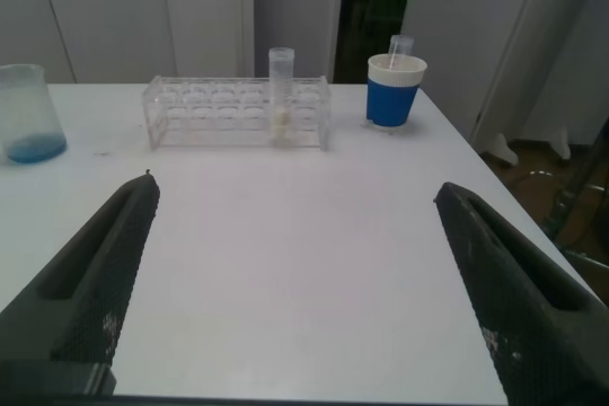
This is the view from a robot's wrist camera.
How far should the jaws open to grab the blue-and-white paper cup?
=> 6.4 centimeters
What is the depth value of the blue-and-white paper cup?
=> 48.3 centimeters
